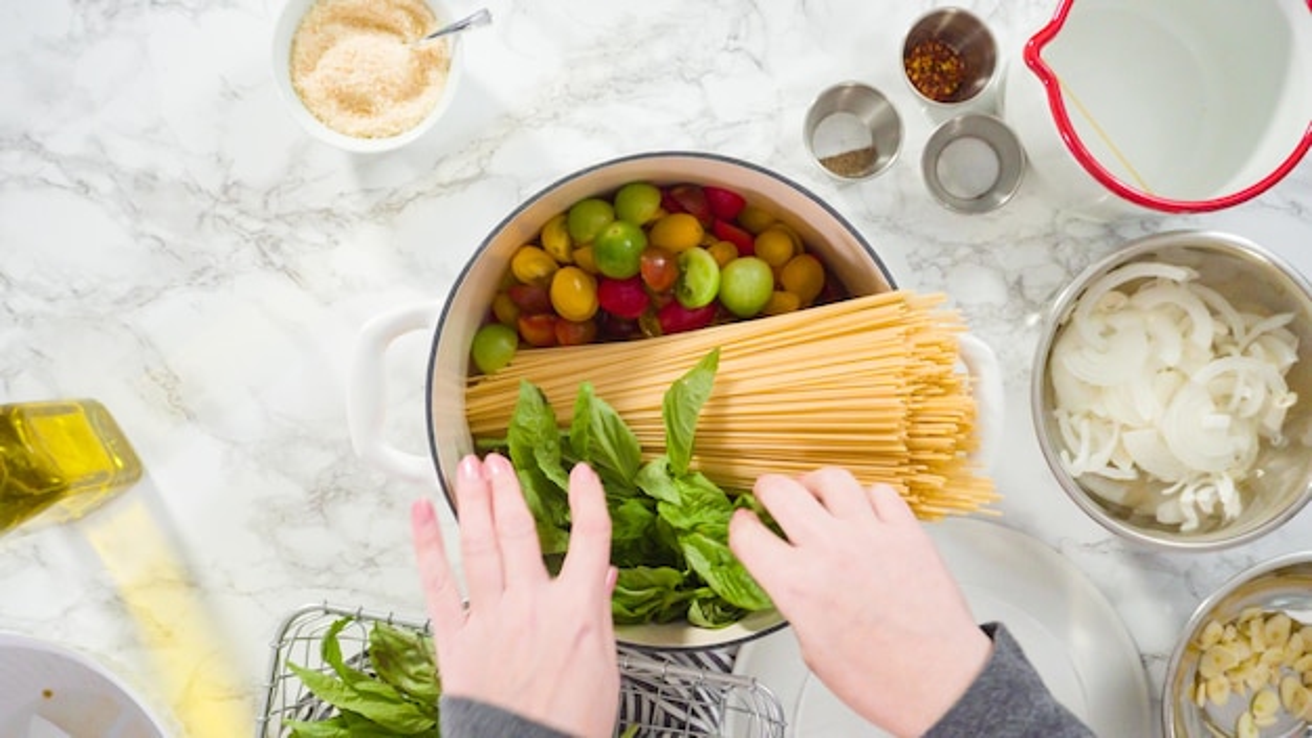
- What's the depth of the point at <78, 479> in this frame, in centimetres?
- 85 cm.
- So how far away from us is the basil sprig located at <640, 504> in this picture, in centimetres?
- 76 cm.
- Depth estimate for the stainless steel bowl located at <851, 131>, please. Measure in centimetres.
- 88 cm.
